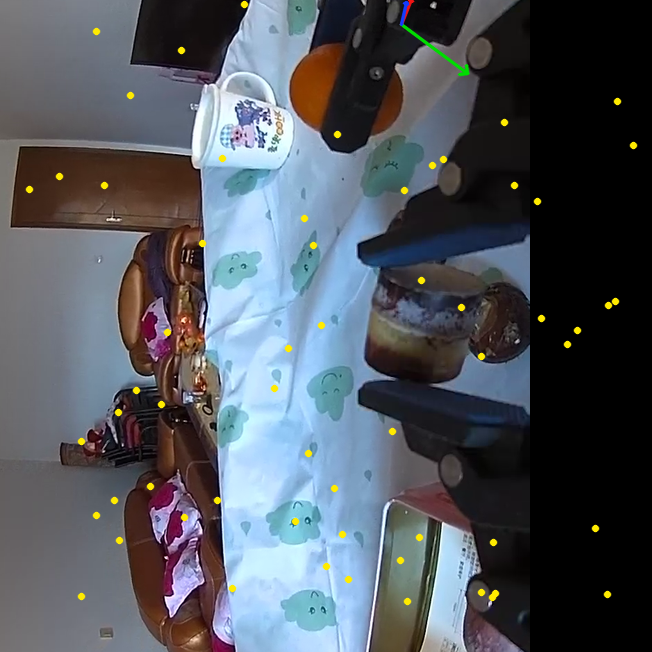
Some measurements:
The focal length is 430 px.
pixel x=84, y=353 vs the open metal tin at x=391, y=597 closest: the open metal tin at x=391, y=597
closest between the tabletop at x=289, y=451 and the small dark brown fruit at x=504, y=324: the small dark brown fruit
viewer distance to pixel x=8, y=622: 7 ft
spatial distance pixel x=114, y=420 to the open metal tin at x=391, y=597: 14 ft
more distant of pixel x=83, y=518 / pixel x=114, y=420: pixel x=114, y=420
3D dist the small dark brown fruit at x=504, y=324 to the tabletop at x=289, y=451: 1 ft
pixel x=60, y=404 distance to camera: 14 ft
